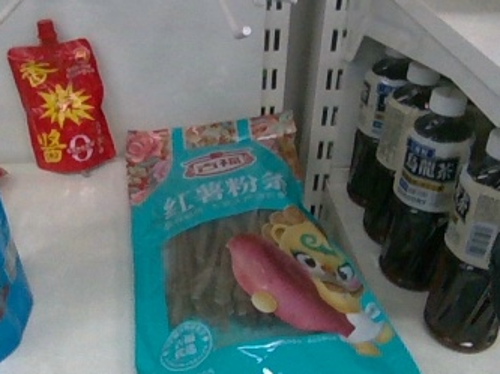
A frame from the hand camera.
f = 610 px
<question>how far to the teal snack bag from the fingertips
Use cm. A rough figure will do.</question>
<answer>40</answer>
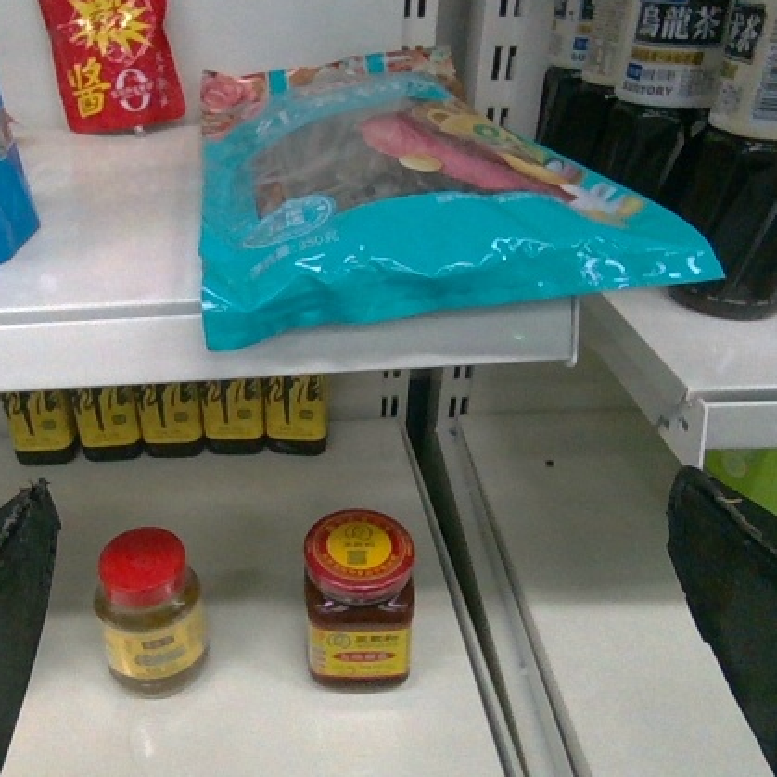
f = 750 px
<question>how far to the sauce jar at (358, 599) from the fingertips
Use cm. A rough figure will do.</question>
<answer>38</answer>
